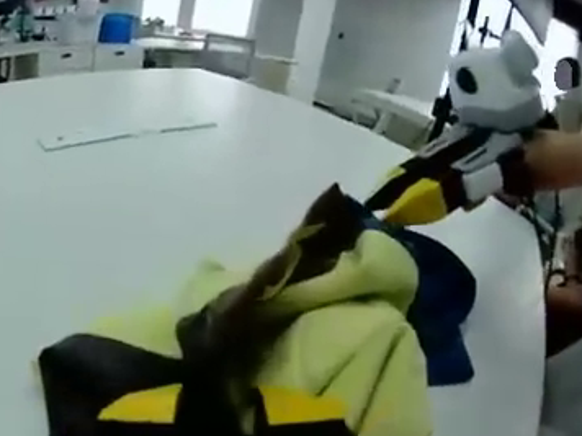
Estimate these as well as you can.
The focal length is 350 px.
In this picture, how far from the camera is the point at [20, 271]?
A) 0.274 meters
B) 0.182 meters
B

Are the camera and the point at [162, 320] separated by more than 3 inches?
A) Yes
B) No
A

